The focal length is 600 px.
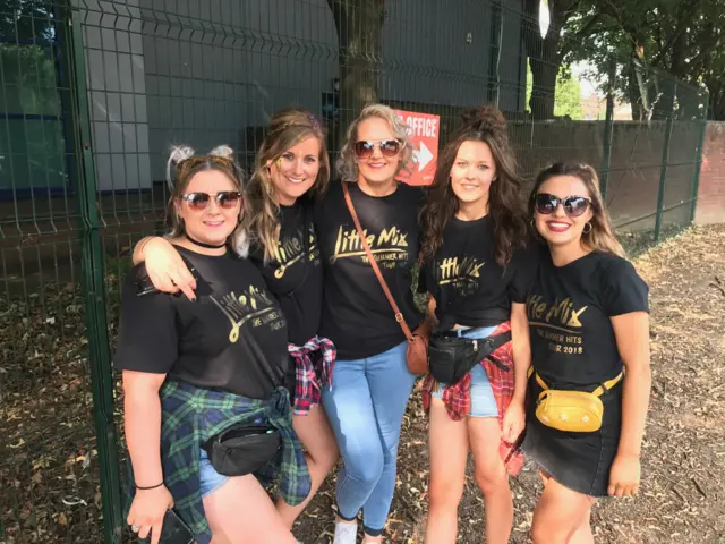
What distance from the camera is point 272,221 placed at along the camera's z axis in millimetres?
2338

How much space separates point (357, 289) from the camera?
2543 millimetres

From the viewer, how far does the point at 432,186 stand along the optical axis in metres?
2.58

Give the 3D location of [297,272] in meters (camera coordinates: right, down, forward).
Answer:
(-0.26, 0.00, 2.40)

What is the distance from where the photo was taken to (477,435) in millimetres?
2447

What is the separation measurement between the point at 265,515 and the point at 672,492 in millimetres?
2704

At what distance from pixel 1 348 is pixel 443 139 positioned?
4235 mm

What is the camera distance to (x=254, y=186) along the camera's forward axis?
8.00 feet

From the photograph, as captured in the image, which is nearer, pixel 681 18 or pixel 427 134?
pixel 427 134

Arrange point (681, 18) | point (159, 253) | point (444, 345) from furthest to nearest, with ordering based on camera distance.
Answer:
point (681, 18), point (444, 345), point (159, 253)

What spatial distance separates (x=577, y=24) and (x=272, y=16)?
43.2 ft

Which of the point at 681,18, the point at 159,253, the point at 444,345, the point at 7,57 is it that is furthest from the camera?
the point at 681,18

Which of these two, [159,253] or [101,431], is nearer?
[159,253]

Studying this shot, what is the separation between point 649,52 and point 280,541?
22.1 meters

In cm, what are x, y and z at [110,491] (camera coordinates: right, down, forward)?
(-116, 101, 275)

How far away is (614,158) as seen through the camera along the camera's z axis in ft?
28.5

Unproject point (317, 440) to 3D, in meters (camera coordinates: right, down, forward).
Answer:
(-0.20, 0.75, 2.66)

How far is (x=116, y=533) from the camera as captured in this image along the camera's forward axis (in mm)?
2795

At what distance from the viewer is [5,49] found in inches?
171

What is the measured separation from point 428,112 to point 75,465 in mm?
3979

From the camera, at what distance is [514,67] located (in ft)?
22.7

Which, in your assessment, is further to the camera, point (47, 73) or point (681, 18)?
point (681, 18)

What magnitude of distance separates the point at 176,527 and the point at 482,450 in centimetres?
121
